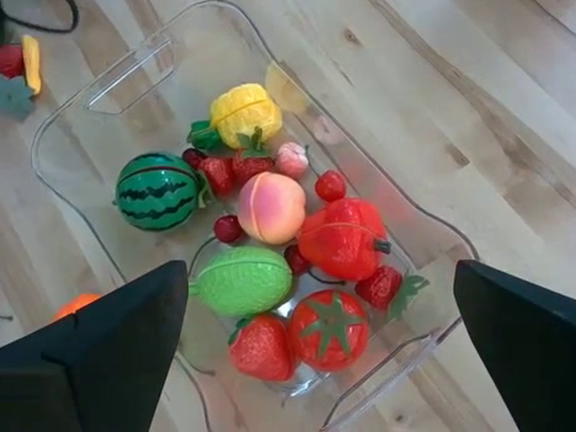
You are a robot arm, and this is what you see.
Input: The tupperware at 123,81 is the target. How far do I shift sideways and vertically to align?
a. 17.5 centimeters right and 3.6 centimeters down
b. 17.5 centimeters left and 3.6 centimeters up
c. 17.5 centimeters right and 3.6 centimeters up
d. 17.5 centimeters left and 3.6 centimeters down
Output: b.
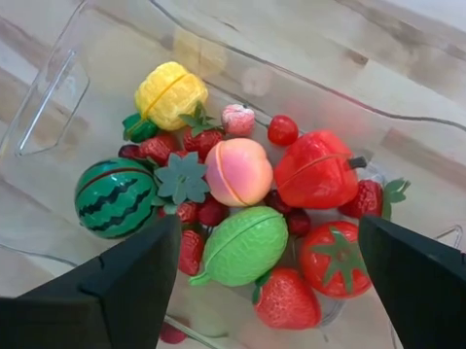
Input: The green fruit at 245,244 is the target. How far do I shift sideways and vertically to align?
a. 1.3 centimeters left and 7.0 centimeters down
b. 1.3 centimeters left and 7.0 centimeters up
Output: a.
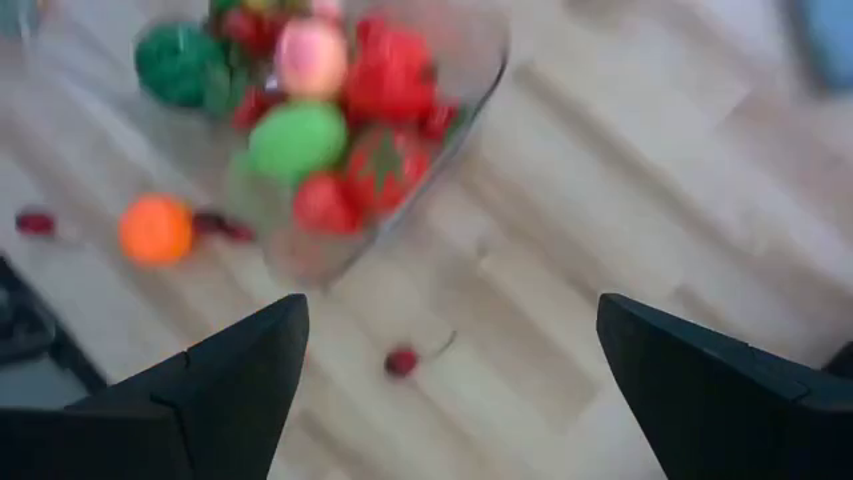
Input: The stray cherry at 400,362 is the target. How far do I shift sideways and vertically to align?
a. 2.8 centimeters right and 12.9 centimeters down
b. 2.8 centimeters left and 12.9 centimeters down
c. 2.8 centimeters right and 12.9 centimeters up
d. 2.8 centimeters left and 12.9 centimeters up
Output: b.
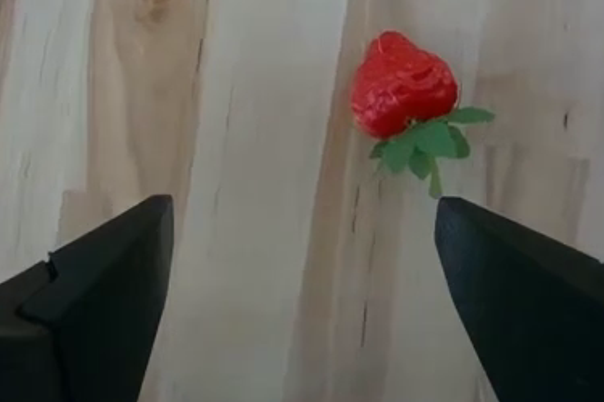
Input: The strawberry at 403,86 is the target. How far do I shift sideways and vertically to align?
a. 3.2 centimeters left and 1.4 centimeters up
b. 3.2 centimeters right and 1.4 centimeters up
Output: b.
